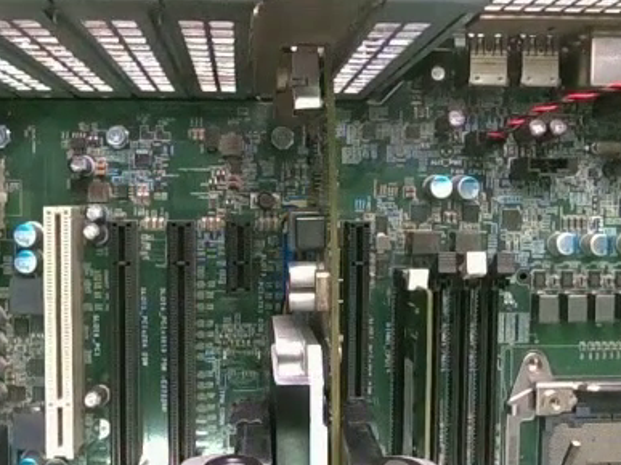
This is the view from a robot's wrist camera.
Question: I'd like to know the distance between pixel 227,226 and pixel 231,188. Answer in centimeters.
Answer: 1.4 cm

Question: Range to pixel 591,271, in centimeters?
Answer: 23.7 cm

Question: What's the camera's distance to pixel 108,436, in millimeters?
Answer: 219 mm

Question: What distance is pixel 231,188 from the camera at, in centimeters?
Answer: 22.2 cm

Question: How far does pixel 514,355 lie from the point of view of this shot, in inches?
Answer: 9.3 in

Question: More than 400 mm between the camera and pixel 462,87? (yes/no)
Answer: No

